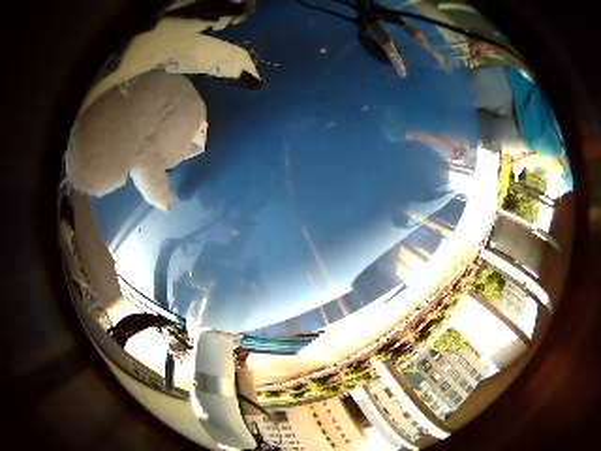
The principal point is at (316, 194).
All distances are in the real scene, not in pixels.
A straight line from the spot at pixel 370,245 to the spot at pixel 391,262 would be 85 mm long.
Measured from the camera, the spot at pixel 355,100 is 128 mm away.
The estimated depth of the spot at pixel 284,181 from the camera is 136 mm.
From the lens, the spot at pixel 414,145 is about 170 mm away.
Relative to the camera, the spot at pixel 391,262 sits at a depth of 237 mm.
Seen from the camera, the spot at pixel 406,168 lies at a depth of 178 mm.
